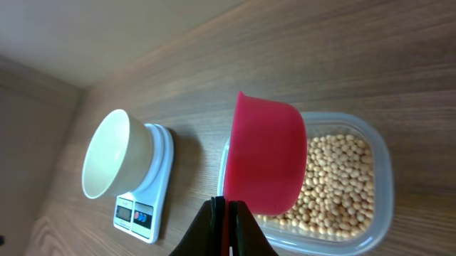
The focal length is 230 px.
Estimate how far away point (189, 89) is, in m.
0.493
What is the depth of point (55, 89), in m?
0.993
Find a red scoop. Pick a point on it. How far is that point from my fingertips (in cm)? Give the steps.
Where the fingertips would meet: pixel (225, 212), depth ≈ 9.5 cm
Red scoop: pixel (268, 142), depth ≈ 14.2 cm
Forward = object depth − fingertip depth = 14.2 − 9.5 = 4.7 cm
Right of the fingertips ≈ 2.6 cm
Down from the fingertips ≈ -2.6 cm
Straight-line distance = √(forward² + right² + down²) = √(4.7² + 2.6² + (-2.6)²) = 6.0 cm
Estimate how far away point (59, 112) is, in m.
1.003
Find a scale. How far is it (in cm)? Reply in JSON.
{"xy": [140, 203], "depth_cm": 44.0}
